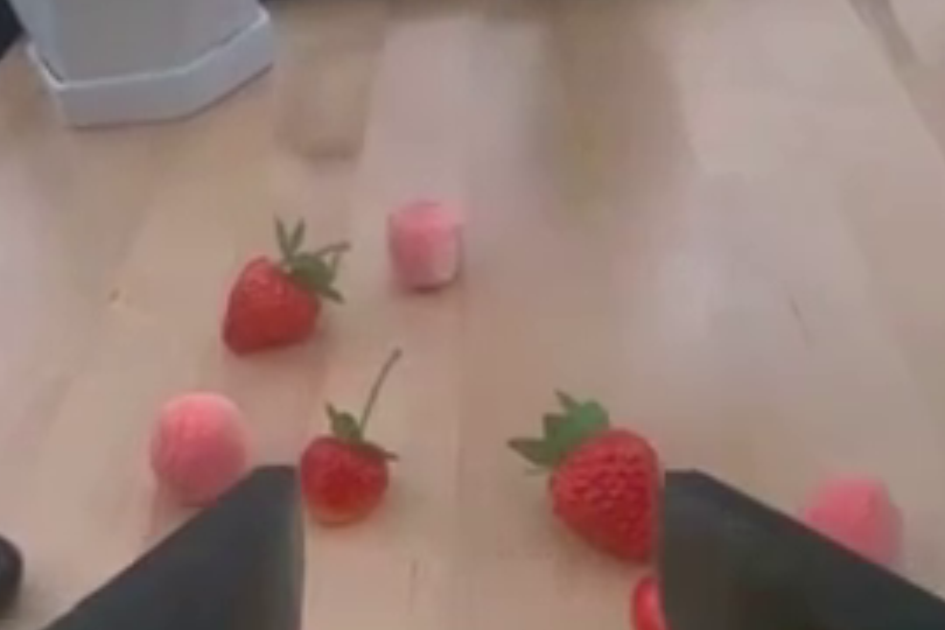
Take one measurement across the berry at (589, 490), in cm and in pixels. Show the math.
Actual span ≈ 3.2 cm
Edge pixels: (561, 519), (643, 438)
Span in pixels = √((643 − 561)² + (519 − 438)²) = 115 px
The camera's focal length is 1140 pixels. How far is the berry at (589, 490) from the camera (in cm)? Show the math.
Depth = focal length × actual span / span in pixels = 1140 × 3.2 / 115 = 31.7 cm
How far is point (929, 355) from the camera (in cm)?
36.0
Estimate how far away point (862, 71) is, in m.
0.508
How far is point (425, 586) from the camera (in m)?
0.318
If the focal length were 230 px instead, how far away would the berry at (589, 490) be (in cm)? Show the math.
Depth = focal length × actual span / span in pixels = 230 × 3.2 / 115 = 6.4 cm
